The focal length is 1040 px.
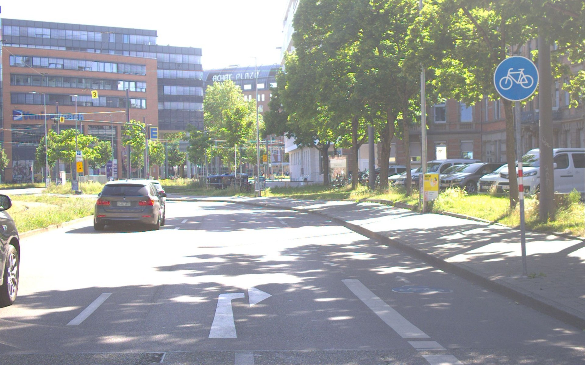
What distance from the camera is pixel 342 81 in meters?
46.3

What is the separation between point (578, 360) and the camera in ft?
28.5

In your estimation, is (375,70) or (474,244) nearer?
(474,244)

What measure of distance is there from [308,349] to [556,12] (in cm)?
1351

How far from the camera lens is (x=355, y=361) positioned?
8.61 m

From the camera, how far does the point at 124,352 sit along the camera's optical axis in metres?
9.00

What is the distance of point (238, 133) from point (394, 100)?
30.2 meters

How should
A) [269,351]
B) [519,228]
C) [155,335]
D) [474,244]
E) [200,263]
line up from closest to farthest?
1. [269,351]
2. [155,335]
3. [200,263]
4. [474,244]
5. [519,228]

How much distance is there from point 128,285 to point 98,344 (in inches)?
213

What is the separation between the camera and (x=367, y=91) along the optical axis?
40.0m

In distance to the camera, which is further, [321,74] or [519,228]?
[321,74]

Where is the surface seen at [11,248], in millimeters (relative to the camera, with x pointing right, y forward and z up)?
(-3147, 11755, -782)

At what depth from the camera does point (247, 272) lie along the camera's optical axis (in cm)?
1670

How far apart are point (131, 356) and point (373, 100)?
32659 millimetres

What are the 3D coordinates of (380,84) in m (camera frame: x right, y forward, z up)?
(3.46, 40.23, 3.62)

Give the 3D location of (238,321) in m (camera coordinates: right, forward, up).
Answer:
(-0.55, 11.02, -1.51)

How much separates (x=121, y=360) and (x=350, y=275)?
26.8 ft

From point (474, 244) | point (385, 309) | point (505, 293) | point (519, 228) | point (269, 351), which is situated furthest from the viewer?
point (519, 228)

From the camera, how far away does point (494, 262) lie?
1659 cm

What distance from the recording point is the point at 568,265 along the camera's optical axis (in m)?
15.5

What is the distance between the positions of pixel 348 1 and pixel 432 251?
25.3 m

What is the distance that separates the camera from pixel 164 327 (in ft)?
34.6

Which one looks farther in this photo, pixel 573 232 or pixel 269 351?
pixel 573 232
